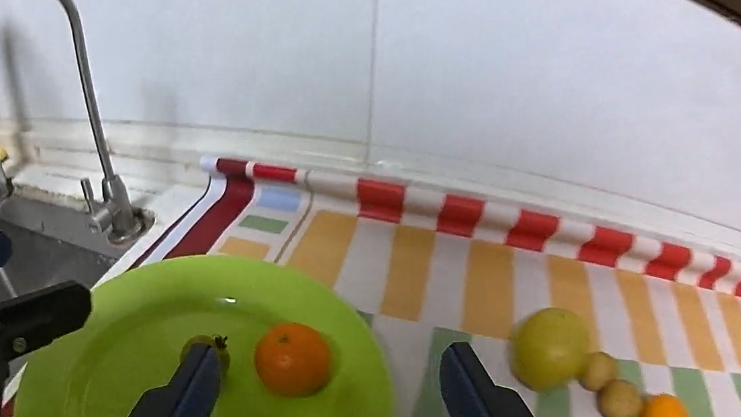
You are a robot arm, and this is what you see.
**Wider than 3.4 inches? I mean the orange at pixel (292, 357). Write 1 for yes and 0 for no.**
0

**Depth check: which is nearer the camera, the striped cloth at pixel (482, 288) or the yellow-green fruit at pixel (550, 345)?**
the yellow-green fruit

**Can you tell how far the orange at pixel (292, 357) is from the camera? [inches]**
8.1 inches

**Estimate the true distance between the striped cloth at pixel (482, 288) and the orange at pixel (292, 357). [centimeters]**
16.5 centimeters

